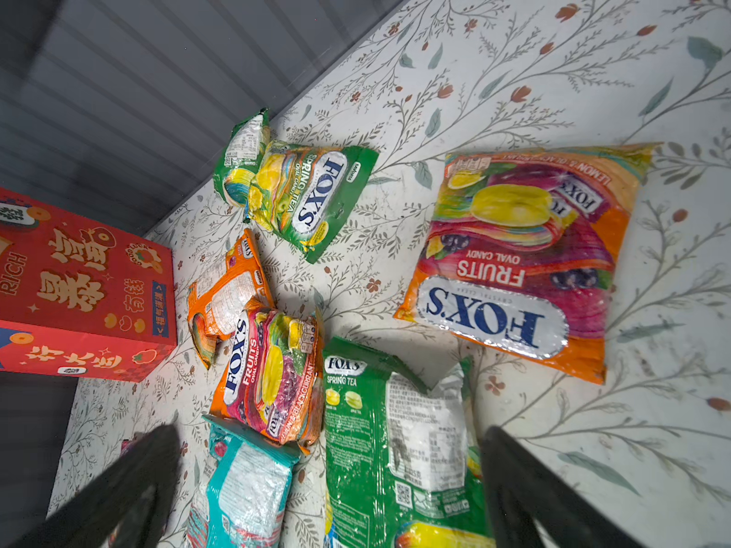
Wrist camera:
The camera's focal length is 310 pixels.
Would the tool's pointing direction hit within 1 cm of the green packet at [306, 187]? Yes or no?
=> No.
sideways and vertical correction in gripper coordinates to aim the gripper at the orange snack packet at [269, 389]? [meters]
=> Left 0.06 m and down 0.14 m.
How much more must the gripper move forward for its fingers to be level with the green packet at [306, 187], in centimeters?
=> Roughly 29 cm.
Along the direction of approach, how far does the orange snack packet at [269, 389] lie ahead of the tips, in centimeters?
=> Roughly 15 cm.
